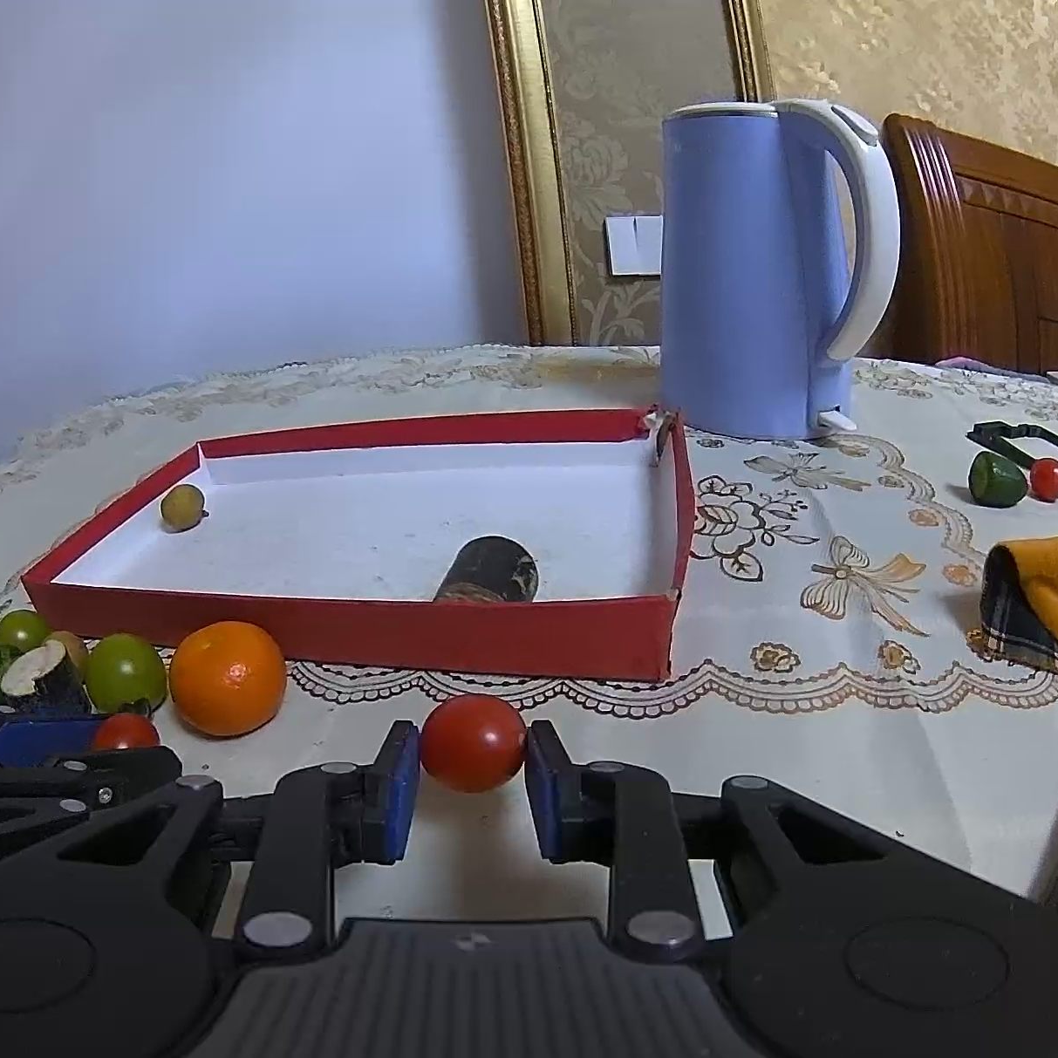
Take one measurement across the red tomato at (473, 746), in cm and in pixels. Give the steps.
Actual size ≈ 2.1 cm
Edges: (473, 694), (473, 792)
Size in the image = 792 - 694 = 98 px
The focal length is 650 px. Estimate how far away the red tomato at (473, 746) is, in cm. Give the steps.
Distance from the camera = focal length · actual size / size in the image = 650 · 2.1 / 98 = 13.9 cm
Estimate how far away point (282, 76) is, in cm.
78.4
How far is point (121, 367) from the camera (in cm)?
104.5
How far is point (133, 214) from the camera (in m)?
0.900
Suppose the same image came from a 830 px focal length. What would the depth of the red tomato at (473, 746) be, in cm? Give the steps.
Distance from the camera = focal length · actual size / size in the image = 830 · 2.1 / 98 = 17.8 cm
